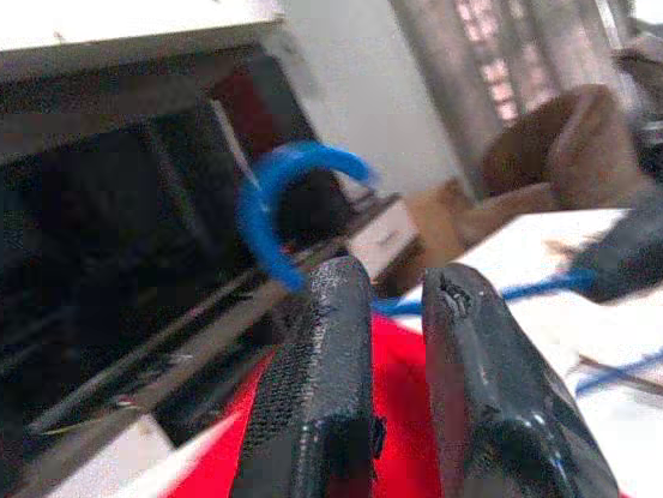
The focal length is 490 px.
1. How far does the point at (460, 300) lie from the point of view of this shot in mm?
74mm
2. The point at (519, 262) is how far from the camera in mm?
665mm
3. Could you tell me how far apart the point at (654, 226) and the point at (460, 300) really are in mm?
162mm
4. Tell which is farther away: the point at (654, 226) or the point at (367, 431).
The point at (654, 226)
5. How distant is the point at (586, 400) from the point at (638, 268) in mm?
206mm
